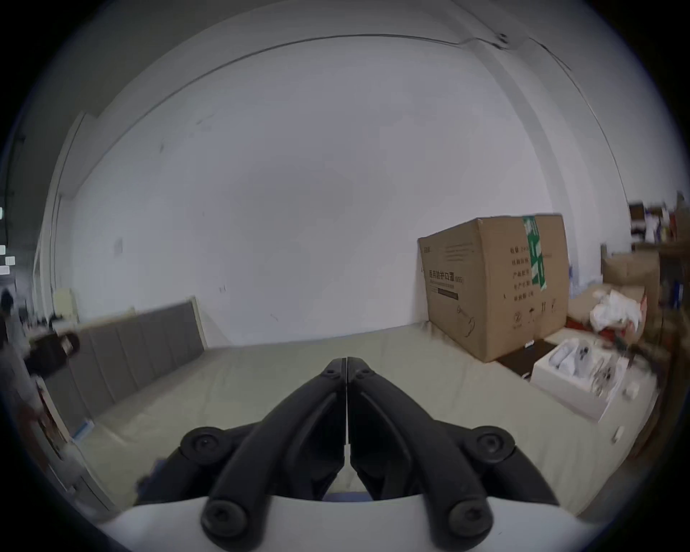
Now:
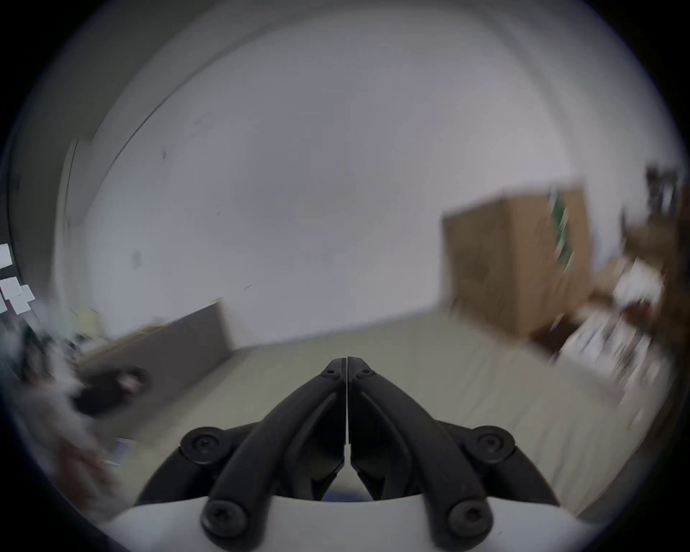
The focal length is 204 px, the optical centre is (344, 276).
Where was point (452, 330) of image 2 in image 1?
[421, 350]
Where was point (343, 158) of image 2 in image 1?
[331, 173]
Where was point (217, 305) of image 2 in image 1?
[190, 303]
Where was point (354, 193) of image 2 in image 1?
[337, 208]
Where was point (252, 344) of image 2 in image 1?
[223, 346]
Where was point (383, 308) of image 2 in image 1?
[354, 324]
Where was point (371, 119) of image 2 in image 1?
[364, 139]
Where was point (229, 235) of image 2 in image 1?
[212, 234]
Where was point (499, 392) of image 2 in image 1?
[462, 412]
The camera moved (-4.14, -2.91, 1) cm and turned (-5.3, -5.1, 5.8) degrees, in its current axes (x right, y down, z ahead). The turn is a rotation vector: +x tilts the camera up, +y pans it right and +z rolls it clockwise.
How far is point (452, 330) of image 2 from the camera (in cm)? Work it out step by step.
In image 1: (421, 350)
Lens distortion: too large to triangulate
Depth by eye: about 85.1 cm
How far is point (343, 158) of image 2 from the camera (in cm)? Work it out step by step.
In image 1: (331, 173)
Lens distortion: too large to triangulate
Depth by eye: about 108.0 cm
